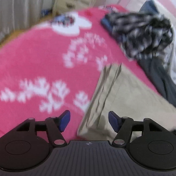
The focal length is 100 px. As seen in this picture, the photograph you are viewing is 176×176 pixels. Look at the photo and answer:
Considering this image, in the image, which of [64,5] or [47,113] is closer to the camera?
[47,113]

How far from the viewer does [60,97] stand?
18.6 cm

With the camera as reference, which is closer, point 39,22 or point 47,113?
point 47,113

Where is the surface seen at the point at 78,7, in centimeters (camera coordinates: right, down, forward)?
(-10.3, -86.6, 83.6)

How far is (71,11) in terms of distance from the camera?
2.928ft

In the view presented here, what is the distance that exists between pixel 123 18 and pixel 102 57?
218 mm

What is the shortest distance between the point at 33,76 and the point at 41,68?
0.026 meters

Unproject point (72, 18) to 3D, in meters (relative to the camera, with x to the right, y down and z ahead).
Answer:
(-0.063, -0.281, 0.336)

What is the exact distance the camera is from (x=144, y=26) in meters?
0.288

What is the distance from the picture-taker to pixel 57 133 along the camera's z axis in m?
0.070

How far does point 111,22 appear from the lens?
1.149 ft

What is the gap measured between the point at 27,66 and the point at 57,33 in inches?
5.74

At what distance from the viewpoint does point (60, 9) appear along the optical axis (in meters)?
0.911

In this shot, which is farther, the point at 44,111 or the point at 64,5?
the point at 64,5

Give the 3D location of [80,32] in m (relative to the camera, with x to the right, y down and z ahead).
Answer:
(-0.026, -0.190, 0.306)

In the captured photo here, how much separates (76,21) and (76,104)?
0.321 meters

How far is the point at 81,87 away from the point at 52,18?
4.247 feet

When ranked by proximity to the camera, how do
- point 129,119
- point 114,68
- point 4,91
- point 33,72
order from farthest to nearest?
point 114,68, point 33,72, point 4,91, point 129,119

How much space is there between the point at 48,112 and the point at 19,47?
0.182 m

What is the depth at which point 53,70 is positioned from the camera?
20.6 centimetres

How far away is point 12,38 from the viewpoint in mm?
708

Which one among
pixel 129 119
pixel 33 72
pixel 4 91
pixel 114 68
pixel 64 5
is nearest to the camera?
pixel 129 119

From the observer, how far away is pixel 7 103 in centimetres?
14.2
